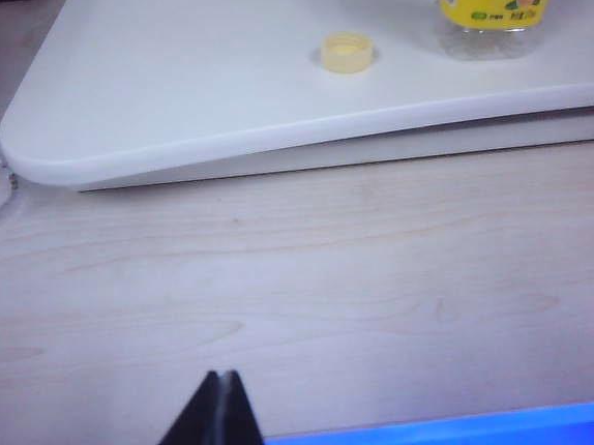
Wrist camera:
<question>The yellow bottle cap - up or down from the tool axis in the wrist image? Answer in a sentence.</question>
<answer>Shift up, then it points at the yellow bottle cap.</answer>
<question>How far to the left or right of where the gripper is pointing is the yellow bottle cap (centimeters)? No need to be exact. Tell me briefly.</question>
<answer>6cm right.</answer>
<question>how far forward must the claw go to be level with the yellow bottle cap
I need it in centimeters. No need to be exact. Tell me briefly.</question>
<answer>Around 24cm forward.</answer>
